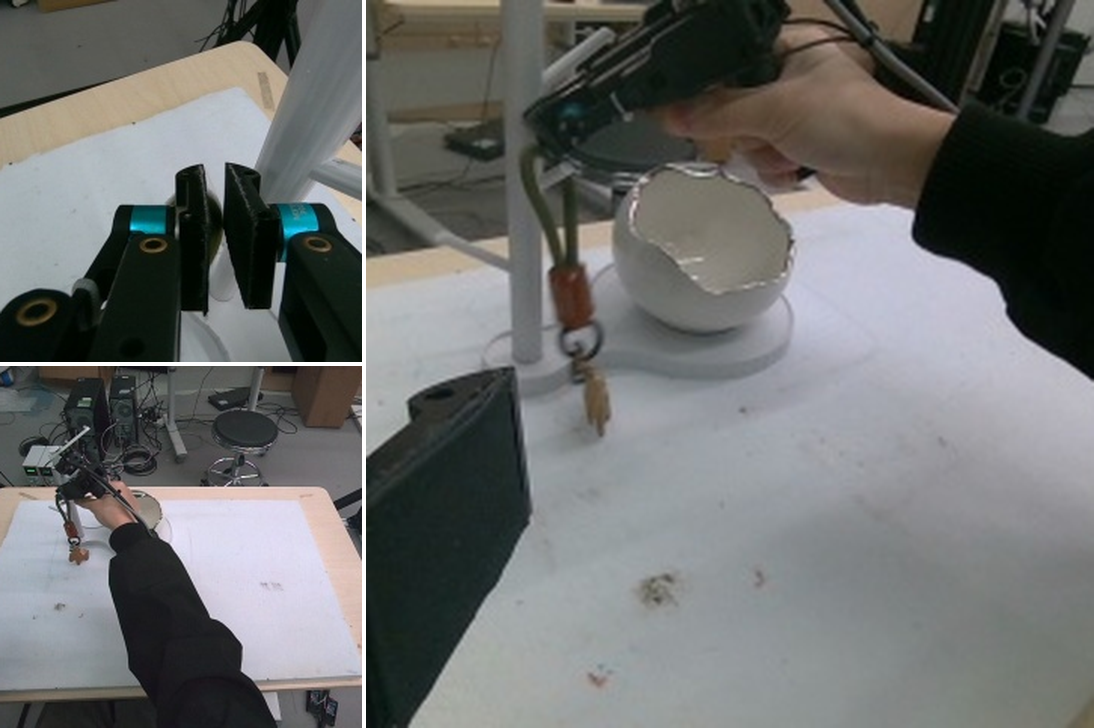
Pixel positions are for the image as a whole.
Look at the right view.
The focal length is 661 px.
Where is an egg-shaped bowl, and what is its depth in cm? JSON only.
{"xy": [704, 252], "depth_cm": 53.4}
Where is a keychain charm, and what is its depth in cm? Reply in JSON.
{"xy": [597, 398], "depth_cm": 40.9}
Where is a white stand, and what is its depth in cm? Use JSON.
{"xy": [515, 195], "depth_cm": 37.5}
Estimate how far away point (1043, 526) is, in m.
0.427
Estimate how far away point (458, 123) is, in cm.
242.6
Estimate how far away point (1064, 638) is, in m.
0.360
